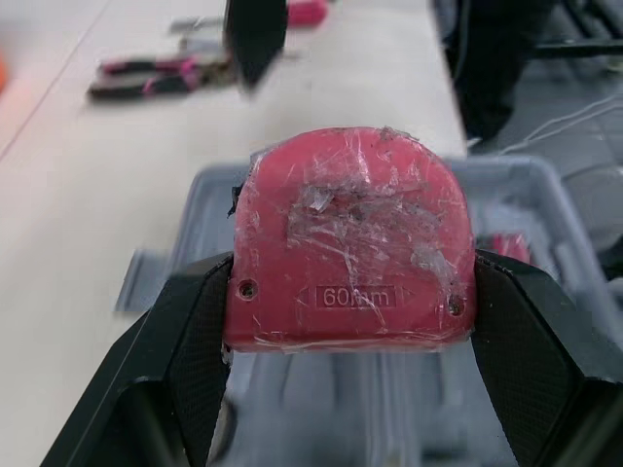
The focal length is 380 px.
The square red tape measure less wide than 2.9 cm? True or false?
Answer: False
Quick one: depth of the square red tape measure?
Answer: 9 cm
